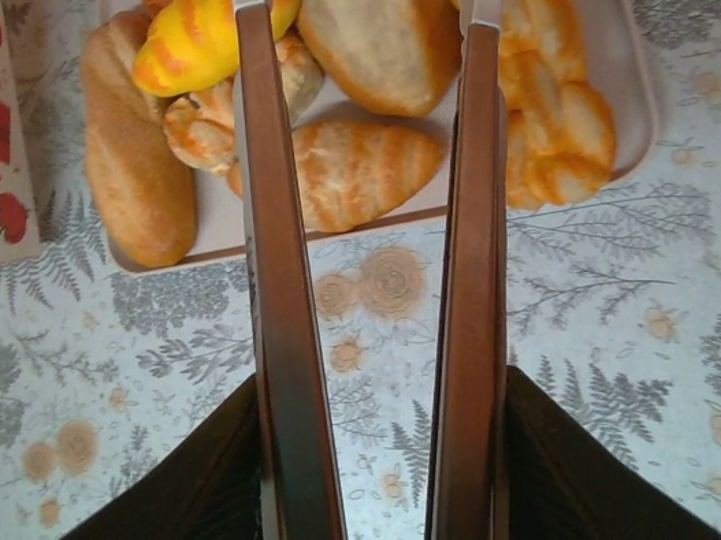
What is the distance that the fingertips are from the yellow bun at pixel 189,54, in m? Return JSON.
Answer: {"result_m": 0.272}
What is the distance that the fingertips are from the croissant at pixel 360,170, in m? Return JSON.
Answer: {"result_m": 0.218}
